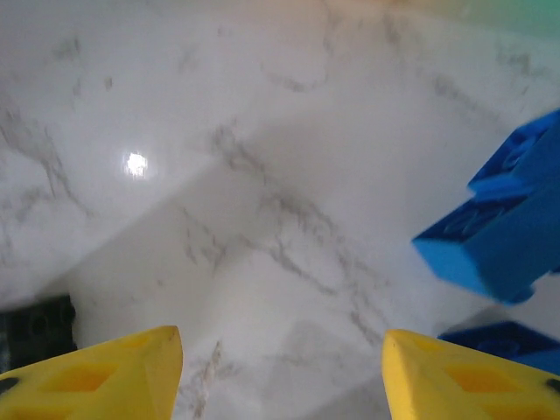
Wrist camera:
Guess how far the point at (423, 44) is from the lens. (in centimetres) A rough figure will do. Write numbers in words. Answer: Fifteen centimetres
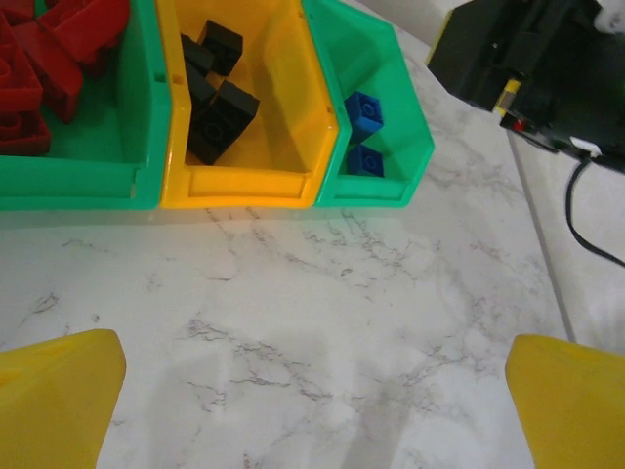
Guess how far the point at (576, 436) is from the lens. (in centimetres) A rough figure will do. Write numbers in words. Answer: Seven centimetres
